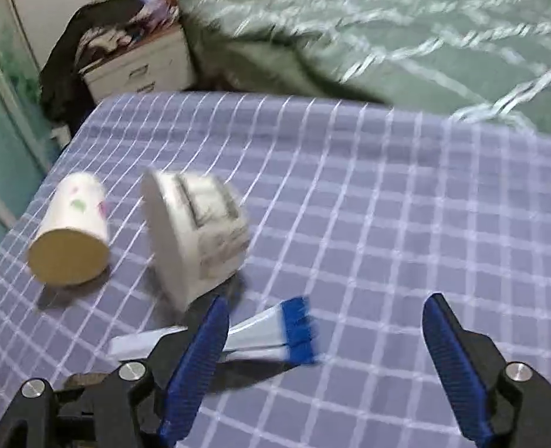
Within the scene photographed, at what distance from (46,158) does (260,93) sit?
3.780ft

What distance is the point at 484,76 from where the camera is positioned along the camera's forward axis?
2.250ft

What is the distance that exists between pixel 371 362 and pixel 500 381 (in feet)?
0.484

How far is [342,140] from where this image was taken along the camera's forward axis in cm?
32.9

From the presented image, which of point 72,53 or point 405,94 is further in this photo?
point 72,53

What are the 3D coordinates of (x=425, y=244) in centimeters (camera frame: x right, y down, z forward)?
(11.0, 1.6, 25.0)

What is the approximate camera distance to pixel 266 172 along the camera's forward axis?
0.340m

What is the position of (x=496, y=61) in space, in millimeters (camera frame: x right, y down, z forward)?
(554, -417, 726)

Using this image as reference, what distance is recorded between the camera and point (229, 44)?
4.195ft

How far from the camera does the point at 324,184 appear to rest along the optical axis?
1.030ft

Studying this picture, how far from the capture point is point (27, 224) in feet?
1.248

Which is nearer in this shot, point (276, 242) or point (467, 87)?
point (276, 242)

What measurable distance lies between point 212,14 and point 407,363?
5.586ft

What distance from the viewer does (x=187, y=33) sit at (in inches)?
69.48

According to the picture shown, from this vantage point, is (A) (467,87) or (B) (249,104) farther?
(A) (467,87)

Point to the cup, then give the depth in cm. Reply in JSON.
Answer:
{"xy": [70, 231], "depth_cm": 25.2}

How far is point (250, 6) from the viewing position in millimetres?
1417

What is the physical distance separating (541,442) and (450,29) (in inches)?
47.64
